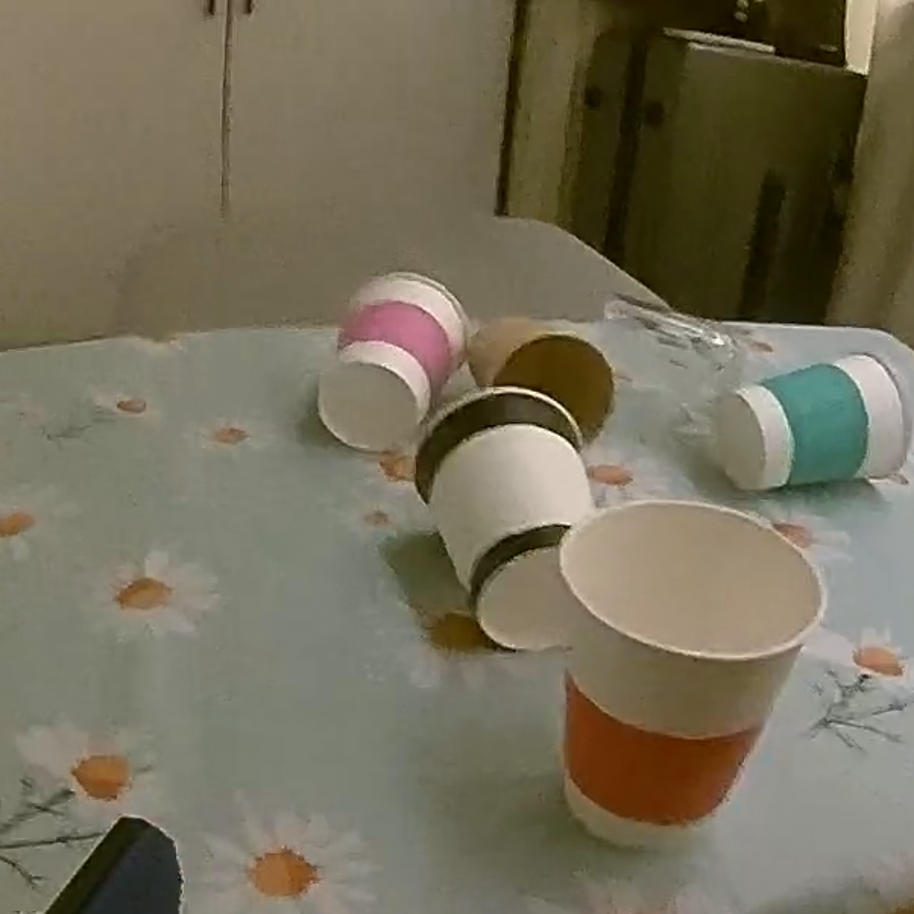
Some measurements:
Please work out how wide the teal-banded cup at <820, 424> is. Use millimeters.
62 mm
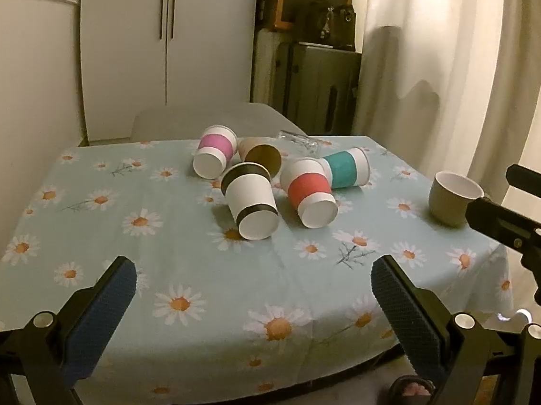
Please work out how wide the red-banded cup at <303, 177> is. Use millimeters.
61 mm
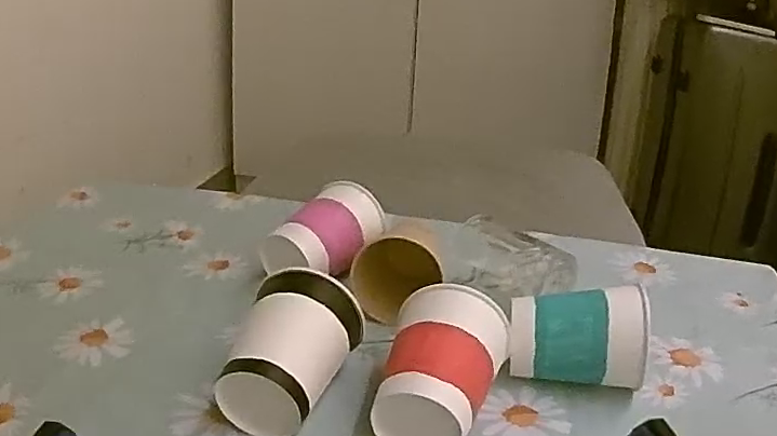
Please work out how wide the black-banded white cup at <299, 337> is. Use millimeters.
61 mm
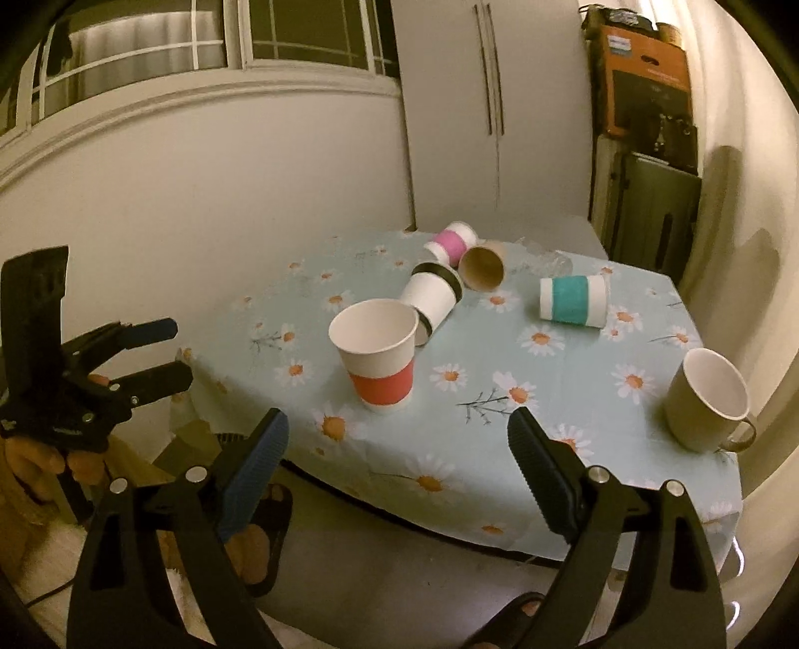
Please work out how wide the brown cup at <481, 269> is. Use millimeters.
68 mm
